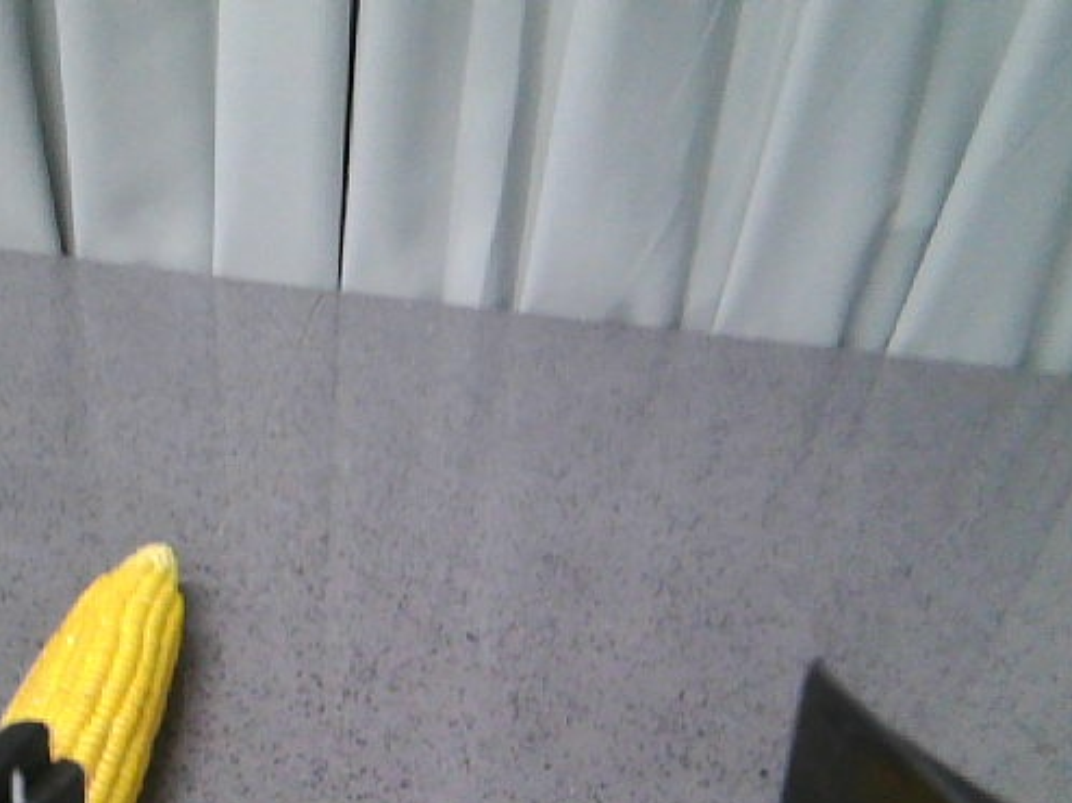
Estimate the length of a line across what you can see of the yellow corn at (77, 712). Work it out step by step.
True size ≈ 4.8 cm
Opposite edges: (15, 694), (155, 735)
Size in the image = √((155 - 15)² + (735 - 694)²) = 146 px
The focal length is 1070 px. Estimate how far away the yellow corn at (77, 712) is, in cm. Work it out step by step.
Distance = focal length × true size / size in the image = 1070 × 4.8 / 146 = 35.2 cm
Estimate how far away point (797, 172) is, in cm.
70.1
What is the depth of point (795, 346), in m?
0.759
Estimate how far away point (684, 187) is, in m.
0.712
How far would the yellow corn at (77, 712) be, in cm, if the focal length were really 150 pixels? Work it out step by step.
Distance = focal length × true size / size in the image = 150 × 4.8 / 146 = 4.9 cm
